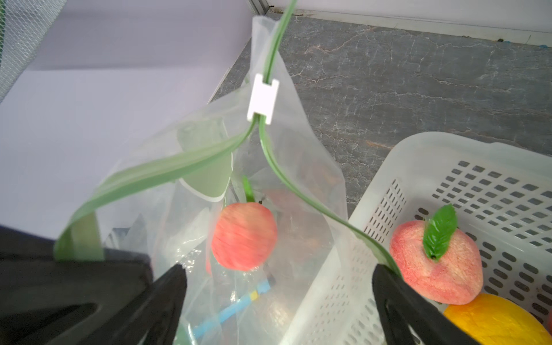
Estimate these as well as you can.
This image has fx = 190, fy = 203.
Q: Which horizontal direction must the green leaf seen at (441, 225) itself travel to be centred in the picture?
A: left
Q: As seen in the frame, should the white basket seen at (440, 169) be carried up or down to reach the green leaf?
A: down
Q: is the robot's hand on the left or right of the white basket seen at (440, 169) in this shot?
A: left
